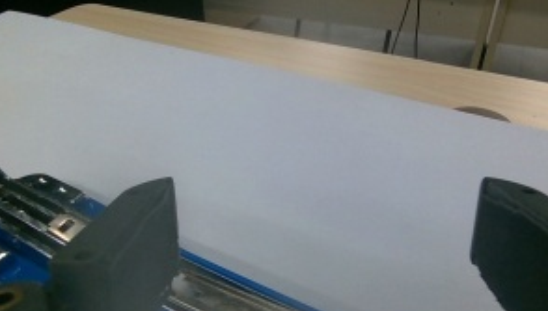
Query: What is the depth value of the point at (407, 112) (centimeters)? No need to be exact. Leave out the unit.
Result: 27
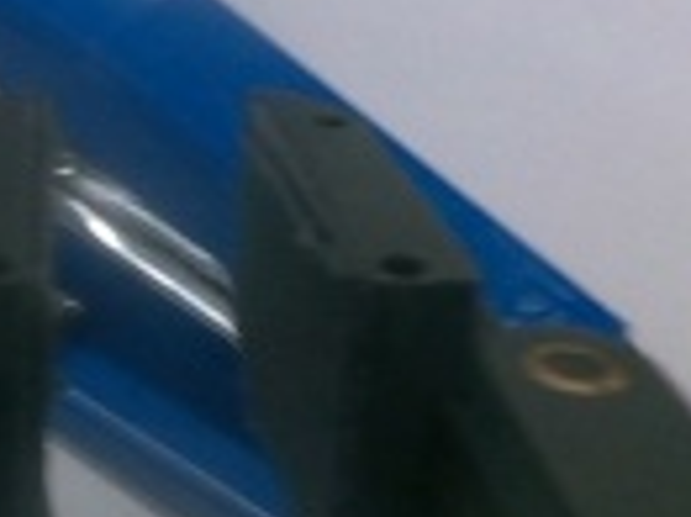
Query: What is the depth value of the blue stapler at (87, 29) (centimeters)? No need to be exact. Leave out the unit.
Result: 15
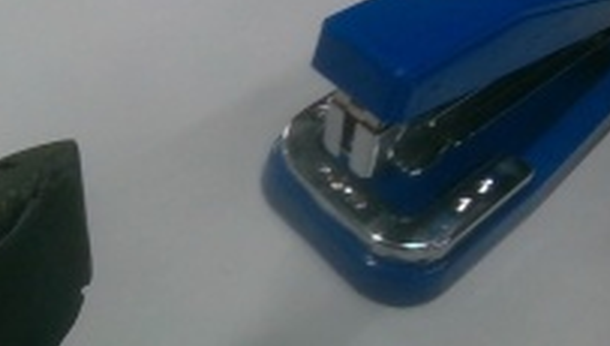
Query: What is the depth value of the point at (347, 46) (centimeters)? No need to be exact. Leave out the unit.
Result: 13
